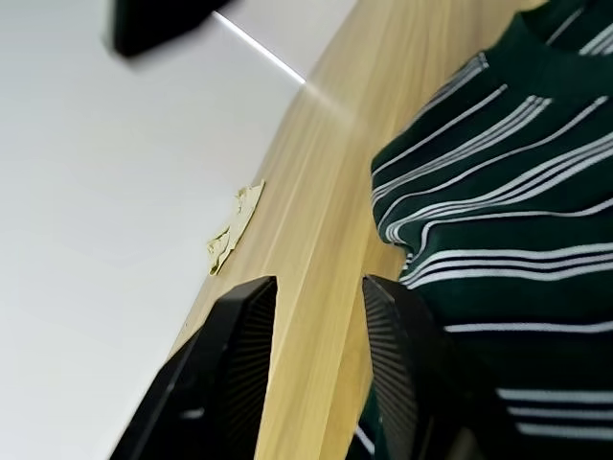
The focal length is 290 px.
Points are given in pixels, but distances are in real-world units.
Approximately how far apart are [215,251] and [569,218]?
0.664m

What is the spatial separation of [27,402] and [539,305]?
0.705 meters

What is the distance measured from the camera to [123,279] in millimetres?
587

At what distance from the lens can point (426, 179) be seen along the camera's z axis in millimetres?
166

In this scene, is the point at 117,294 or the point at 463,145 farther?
the point at 117,294

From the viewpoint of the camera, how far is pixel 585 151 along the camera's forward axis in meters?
0.105

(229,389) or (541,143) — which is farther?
(541,143)

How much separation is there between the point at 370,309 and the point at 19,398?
0.662 metres

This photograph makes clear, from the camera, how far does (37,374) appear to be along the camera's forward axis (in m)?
0.487

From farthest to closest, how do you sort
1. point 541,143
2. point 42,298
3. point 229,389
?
point 42,298 > point 541,143 > point 229,389

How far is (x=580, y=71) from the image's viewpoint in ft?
0.397

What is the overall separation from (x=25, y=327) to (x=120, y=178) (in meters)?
0.320

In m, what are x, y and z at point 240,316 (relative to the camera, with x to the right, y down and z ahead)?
(-0.017, 0.016, 0.068)

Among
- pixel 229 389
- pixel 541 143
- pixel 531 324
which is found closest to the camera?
pixel 229 389

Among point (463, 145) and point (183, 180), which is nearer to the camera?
point (463, 145)

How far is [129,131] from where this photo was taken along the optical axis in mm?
637

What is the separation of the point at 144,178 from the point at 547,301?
28.60 inches

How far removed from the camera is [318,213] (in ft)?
1.005

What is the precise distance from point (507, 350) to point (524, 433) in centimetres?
2.0

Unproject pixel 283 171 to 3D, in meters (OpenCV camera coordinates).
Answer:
(-0.050, -0.147, 0.546)

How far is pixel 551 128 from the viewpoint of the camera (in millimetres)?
123

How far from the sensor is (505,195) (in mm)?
121

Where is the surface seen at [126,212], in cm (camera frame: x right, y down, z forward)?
(-38.7, -7.7, 61.2)
